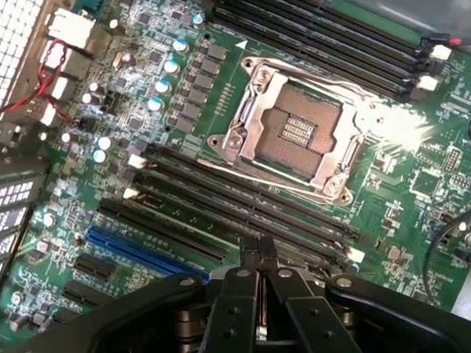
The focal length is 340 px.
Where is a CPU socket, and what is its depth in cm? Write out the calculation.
Location: (298, 129)
Edges: (239, 107), (359, 149)
Span in pixels = √((359 - 239)² + (149 - 107)²) = 127 px
Physical span ≈ 8.2 cm
Depth = focal length × physical span / span in pixels = 340 × 8.2 / 127 = 22.0 cm
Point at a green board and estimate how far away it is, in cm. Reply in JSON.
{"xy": [403, 184], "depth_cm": 22.4}
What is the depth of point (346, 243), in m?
0.223
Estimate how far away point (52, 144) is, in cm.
23.0
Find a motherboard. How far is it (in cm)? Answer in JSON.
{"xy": [244, 103], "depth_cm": 22.1}
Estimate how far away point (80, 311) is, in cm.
23.2
